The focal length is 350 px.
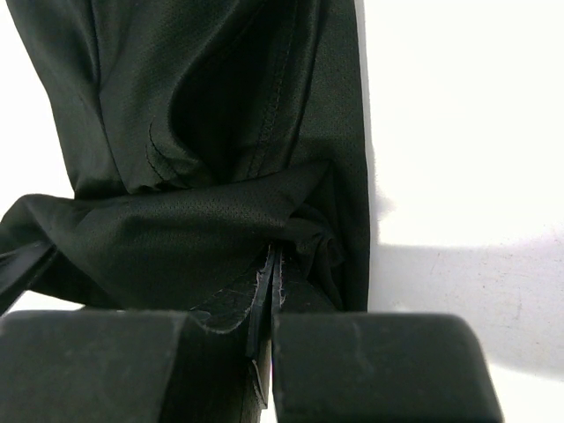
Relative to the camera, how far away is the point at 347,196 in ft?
0.43

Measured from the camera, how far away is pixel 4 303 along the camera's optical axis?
0.576ft

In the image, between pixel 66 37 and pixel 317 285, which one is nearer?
pixel 317 285

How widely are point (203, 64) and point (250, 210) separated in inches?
2.40

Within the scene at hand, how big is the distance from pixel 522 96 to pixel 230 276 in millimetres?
124

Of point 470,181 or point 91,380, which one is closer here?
point 91,380

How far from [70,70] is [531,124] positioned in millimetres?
205

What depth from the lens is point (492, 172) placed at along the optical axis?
0.11 m

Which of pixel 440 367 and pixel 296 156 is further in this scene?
pixel 296 156

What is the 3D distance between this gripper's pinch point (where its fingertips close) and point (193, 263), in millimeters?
37

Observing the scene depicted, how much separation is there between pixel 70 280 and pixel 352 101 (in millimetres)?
189

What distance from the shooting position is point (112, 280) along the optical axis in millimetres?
162

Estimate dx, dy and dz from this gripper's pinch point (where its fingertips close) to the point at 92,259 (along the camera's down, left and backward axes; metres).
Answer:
(0.004, 0.085, -0.009)

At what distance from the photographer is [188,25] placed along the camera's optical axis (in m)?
0.13

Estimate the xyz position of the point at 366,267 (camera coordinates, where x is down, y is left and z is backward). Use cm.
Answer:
(2.3, -3.0, -13.6)

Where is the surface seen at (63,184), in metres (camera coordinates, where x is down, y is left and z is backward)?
(-0.019, 0.169, -0.258)

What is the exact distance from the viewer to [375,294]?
0.467 feet

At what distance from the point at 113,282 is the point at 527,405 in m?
0.18

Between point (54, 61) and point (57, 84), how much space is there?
1.5 cm

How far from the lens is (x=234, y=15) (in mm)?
126

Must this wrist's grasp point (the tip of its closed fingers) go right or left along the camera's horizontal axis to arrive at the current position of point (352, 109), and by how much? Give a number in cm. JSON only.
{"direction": "right", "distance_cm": 2.8}

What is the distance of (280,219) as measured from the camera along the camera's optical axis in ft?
0.41

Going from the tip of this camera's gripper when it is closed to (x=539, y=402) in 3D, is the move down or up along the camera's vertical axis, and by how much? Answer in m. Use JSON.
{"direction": "down", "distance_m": 0.048}

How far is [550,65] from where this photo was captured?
0.10m

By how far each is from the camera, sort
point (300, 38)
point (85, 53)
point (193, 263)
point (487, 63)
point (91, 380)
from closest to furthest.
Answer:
point (91, 380), point (487, 63), point (300, 38), point (193, 263), point (85, 53)

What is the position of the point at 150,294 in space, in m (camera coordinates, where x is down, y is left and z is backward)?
(0.040, 0.066, -0.163)

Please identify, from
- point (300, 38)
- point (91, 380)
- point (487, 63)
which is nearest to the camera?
point (91, 380)
